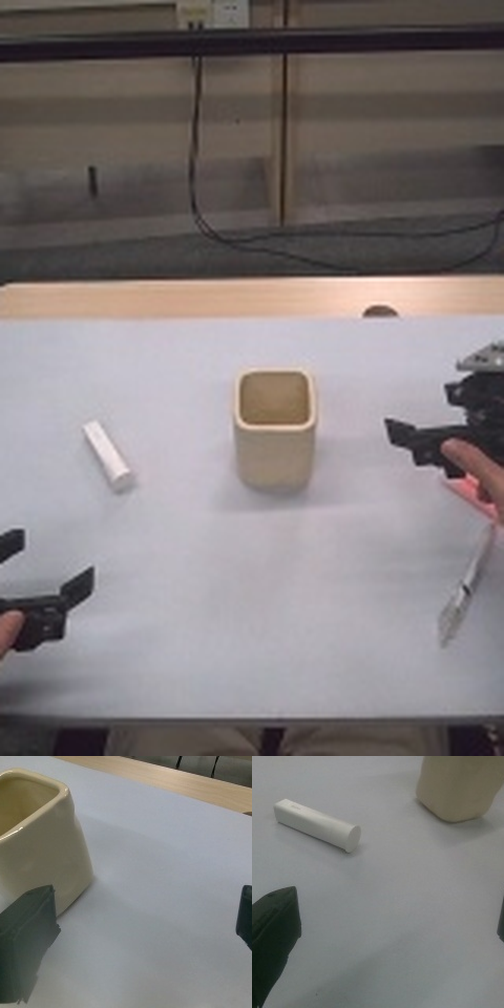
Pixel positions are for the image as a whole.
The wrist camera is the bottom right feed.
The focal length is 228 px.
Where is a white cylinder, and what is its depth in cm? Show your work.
Pixel: (316, 824)
Edge pixels: (274, 809), (358, 841)
Apparent span = sqrt((358 - 274)^2 + (841 - 809)^2) = 90 px
True span: about 8.9 cm
Distance = focal length * true span / apparent span = 228 * 8.9 / 90 = 22.5 cm
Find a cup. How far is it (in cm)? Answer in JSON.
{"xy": [464, 784], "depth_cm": 23.8}
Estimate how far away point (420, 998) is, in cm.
13.4
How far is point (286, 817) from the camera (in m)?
0.22
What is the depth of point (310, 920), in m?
0.16
